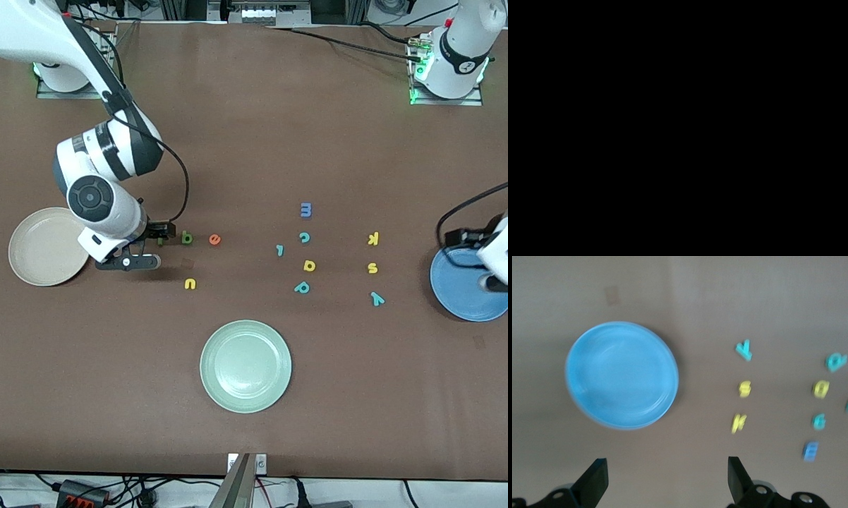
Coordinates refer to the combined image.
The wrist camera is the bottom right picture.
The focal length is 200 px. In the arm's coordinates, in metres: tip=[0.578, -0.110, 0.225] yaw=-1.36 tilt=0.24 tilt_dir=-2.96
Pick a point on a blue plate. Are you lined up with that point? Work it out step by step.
Blue plate: at (622, 375)
Spot straight below the gripper: (676, 380)
Gap right in the picture ≈ -0.100 m
Gap up in the picture ≈ 0.006 m
Picture right, in the arm's axes = (cos(yaw), sin(yaw)) = (cos(-1.36), sin(-1.36)) = (0.209, -0.978)
Picture up, in the arm's axes = (-sin(yaw), cos(yaw)) = (0.978, 0.209)
Move = gap right × picture right + gap up × picture up = -0.100 × (0.209, -0.978) + 0.006 × (0.978, 0.209) = (-0.015, 0.099) m
Target = tip + move = (0.578, -0.110) + (-0.015, 0.099) = (0.563, -0.011) m
Distance to move = √((-0.015)² + 0.099²) = 0.100 m
Lined up (within 0.02 m)? 0.100 ≥ 0.02, so no
